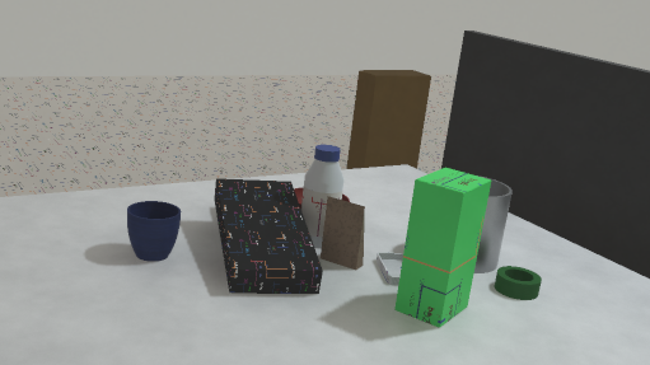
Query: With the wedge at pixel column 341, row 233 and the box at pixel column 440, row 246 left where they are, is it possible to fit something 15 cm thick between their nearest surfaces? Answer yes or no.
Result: no
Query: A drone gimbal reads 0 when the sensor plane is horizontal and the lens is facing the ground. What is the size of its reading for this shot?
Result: 72 degrees
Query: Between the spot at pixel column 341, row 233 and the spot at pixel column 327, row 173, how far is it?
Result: 8 cm
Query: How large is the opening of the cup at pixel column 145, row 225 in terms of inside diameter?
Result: 5 cm
